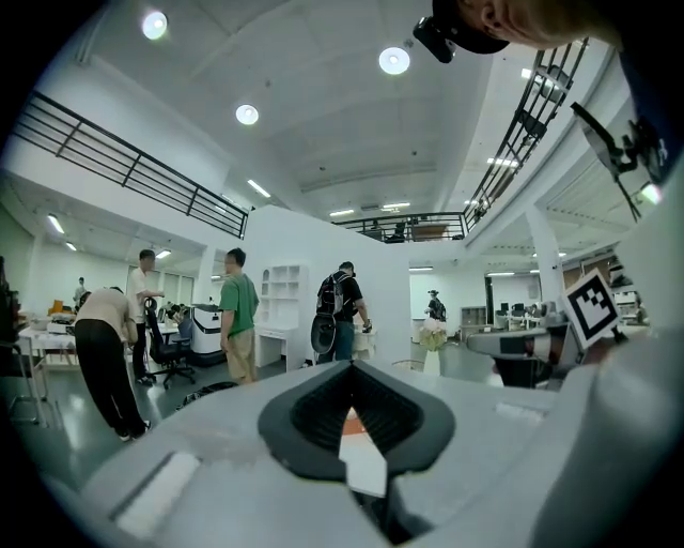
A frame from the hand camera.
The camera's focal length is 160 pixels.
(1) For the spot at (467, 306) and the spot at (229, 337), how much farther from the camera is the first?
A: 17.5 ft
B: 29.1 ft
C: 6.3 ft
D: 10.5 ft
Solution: D: 10.5 ft
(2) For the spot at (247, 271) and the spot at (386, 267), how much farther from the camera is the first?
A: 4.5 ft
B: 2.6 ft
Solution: B: 2.6 ft
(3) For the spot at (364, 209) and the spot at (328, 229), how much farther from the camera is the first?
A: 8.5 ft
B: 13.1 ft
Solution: B: 13.1 ft
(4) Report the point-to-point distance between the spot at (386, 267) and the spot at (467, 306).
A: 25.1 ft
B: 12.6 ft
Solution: B: 12.6 ft
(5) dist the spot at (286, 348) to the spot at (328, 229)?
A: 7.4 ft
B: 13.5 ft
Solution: A: 7.4 ft
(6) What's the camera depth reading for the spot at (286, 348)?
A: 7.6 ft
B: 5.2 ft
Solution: A: 7.6 ft
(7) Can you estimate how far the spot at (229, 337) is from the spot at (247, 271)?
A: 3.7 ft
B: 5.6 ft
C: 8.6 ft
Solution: C: 8.6 ft
